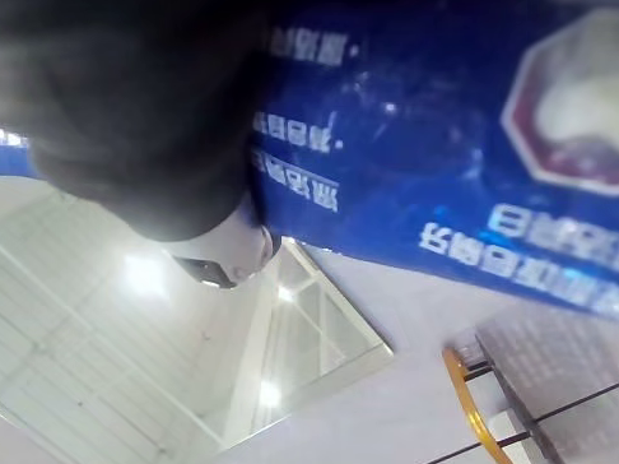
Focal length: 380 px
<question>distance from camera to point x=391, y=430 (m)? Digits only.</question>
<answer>0.624</answer>
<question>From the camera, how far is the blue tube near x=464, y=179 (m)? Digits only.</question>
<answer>0.069</answer>
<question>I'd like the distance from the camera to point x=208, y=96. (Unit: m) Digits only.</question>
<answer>0.062</answer>
